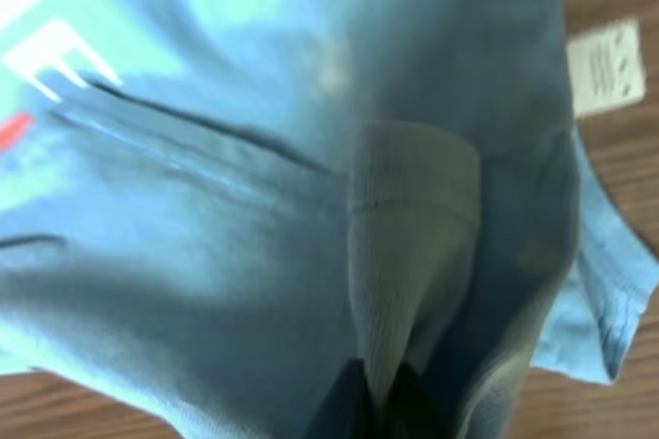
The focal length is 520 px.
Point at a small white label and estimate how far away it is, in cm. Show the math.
Position in the image: (605, 59)
Edges: (600, 29), (611, 108)
Apparent size = √((611 − 600)² + (108 − 29)²) = 80 px
Real size ≈ 2.6 cm
Distance = focal length × real size ÷ apparent size = 520 × 2.6 ÷ 80 = 16.9 cm
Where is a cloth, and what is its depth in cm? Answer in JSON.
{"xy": [137, 91], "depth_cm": 17.4}
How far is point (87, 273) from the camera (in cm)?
21.5
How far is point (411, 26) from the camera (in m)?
0.154
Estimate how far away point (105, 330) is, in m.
0.219
